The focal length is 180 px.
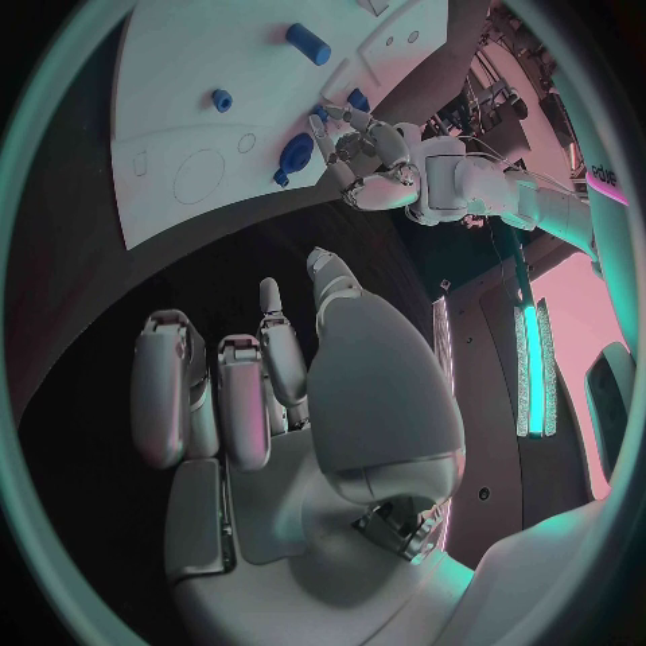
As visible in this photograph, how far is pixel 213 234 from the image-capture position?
26.5 cm

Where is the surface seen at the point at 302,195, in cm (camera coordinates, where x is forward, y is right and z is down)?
(42.1, -4.0, -25.9)

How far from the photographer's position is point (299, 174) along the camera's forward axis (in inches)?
12.20

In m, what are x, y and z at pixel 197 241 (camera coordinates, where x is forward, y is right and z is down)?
(0.240, -0.191, -0.103)

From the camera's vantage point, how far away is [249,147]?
0.169 meters

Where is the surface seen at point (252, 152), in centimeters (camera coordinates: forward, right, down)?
(18.0, -8.1, -16.9)

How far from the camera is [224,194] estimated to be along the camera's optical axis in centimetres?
20.5

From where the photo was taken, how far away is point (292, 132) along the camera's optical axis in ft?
0.636

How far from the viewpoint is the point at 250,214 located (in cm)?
31.2

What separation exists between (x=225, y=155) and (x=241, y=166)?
0.035m

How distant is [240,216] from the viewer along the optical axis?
0.944 feet

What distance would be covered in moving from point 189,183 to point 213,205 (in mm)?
61

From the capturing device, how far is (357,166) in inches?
19.63

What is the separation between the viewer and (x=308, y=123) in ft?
0.642
